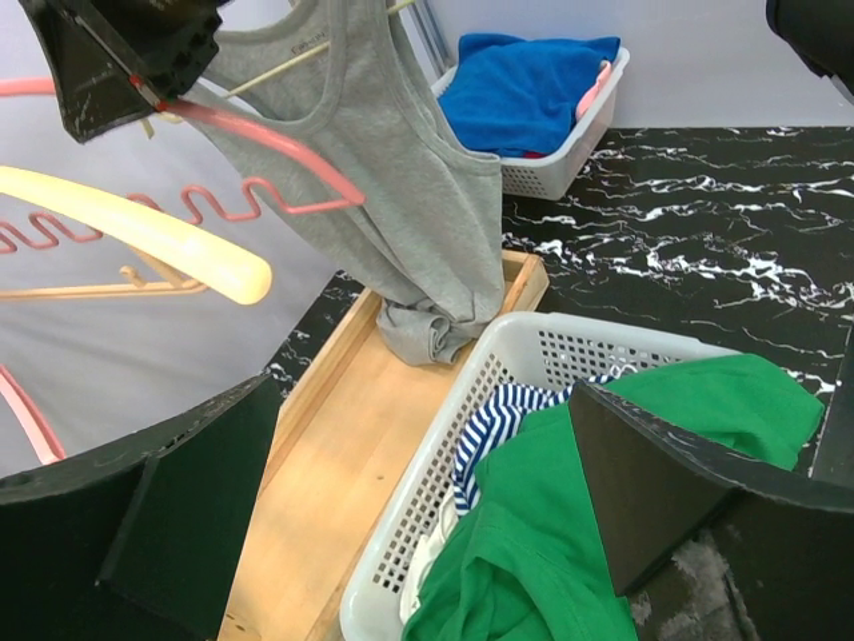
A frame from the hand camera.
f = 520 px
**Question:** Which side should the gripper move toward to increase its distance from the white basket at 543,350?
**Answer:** Left.

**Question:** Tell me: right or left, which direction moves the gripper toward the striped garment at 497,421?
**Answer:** Right.

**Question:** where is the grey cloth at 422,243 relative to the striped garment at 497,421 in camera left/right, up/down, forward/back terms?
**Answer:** 69 mm left, 177 mm up, 113 mm forward.

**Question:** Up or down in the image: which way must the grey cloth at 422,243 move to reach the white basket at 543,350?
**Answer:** Down.

